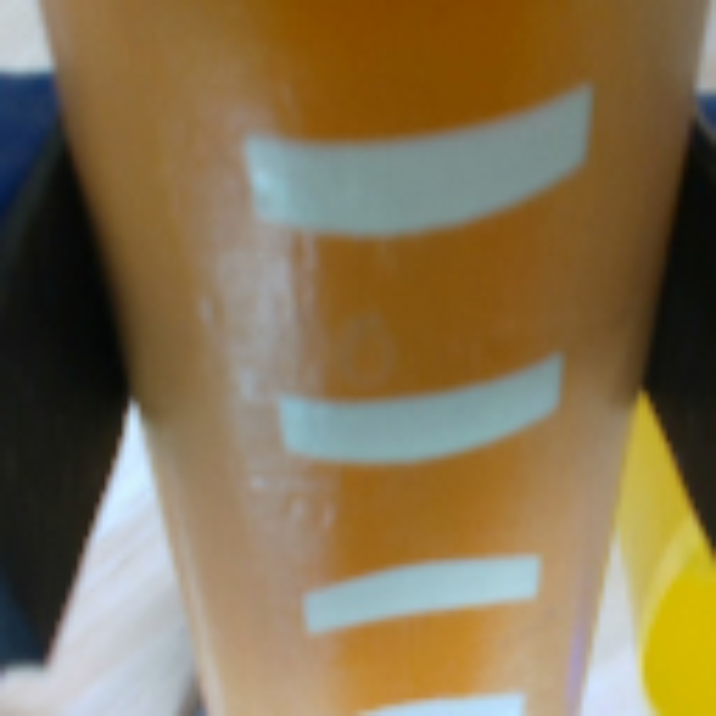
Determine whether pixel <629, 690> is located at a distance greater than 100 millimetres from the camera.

Yes.

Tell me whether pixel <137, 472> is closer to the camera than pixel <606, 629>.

Yes.

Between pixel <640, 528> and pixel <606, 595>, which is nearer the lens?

Pixel <640, 528>.

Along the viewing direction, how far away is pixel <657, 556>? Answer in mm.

167 millimetres.

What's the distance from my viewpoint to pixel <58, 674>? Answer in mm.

209 millimetres.

